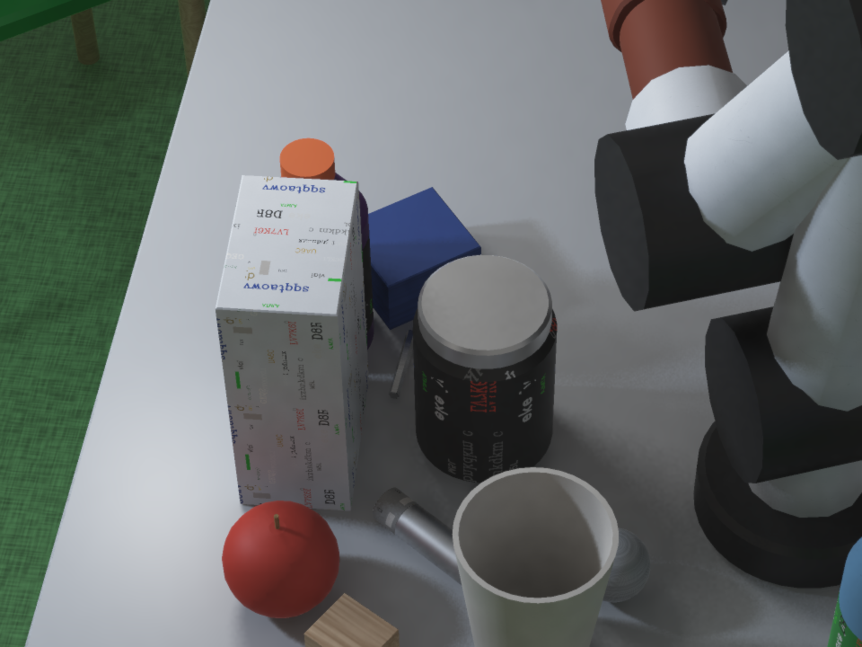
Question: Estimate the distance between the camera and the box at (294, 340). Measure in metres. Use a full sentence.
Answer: From where the picture was taken, the box at (294, 340) is about 1.16 metres away.

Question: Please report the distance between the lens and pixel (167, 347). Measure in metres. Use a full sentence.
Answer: Seen from the camera, pixel (167, 347) lies at a depth of 1.35 metres.

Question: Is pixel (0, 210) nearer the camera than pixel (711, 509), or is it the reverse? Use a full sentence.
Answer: From the camera's viewpoint, the closer of pixel (0, 210) and pixel (711, 509) is pixel (711, 509).

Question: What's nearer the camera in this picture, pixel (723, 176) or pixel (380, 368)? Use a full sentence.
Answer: Of the two, pixel (723, 176) and pixel (380, 368), the one nearest the camera is pixel (723, 176).

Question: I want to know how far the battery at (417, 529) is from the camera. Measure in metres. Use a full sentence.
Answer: Looking through the camera, the battery at (417, 529) is about 1.23 metres away.

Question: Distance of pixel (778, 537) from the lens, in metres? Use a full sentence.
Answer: The distance between the camera and pixel (778, 537) comes out to 1.21 metres.

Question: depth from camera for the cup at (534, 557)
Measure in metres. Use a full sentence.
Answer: The distance between the camera and the cup at (534, 557) comes out to 1.19 metres.

